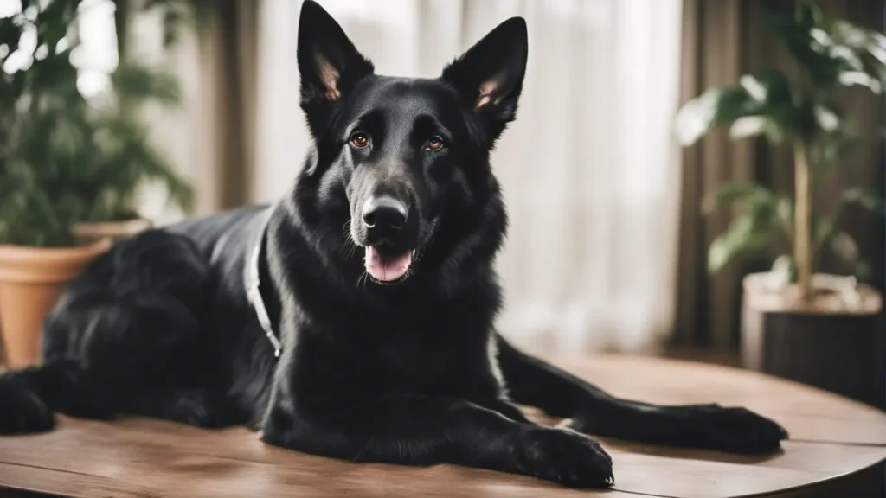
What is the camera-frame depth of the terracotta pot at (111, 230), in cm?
277.1
